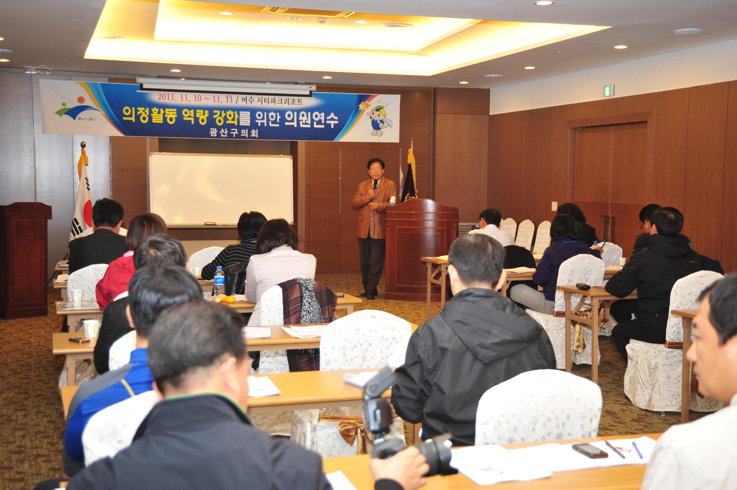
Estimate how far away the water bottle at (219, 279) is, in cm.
606.7
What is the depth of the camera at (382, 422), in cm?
222.0
